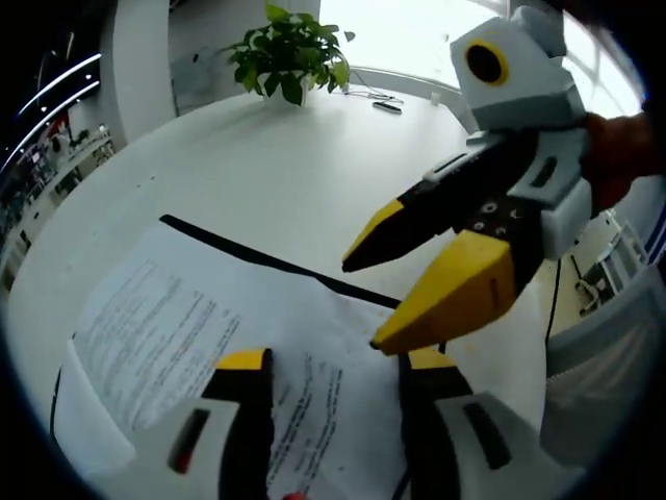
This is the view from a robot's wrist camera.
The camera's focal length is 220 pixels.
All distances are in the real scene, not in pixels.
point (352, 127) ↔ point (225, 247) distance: 39.7 cm
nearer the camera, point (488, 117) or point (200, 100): point (488, 117)
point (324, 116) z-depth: 50.0 cm
